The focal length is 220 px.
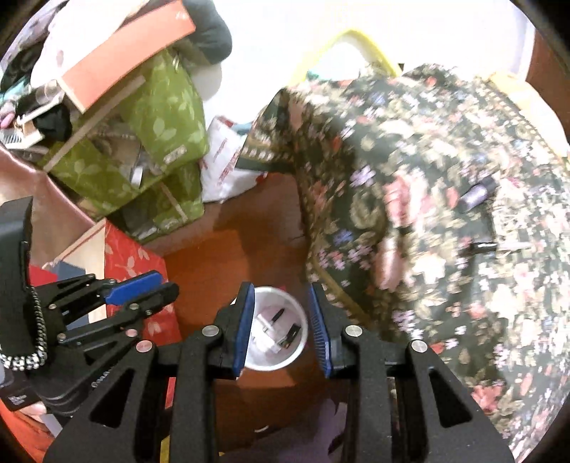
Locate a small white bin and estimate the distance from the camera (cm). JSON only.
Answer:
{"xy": [275, 365], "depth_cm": 39.9}

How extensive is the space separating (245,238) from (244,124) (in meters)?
0.52

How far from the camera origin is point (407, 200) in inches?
7.37

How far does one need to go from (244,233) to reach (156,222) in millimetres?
355

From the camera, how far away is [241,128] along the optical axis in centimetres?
84.7

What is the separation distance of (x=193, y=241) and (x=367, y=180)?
0.72 metres

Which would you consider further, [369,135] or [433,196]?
[369,135]

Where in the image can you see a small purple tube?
(477, 194)

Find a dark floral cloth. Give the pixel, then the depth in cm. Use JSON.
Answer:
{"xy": [427, 178], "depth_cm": 19.1}

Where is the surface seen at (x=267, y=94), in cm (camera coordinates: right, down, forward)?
(-4.7, -63.0, 83.9)

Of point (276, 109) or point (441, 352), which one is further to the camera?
point (276, 109)

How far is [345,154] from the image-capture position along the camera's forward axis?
23.4 centimetres

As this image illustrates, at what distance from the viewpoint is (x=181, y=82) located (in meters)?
0.41

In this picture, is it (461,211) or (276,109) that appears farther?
(276,109)

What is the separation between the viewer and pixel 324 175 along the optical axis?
293 mm

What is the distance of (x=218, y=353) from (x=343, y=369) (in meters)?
0.04

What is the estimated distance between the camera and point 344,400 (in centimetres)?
47.3

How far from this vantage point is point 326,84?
0.32m

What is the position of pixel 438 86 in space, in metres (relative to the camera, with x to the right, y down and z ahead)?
(0.360, -0.336, 0.305)

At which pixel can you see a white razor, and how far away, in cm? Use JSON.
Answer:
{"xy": [265, 331], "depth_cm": 58.2}

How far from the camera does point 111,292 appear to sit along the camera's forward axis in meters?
0.13
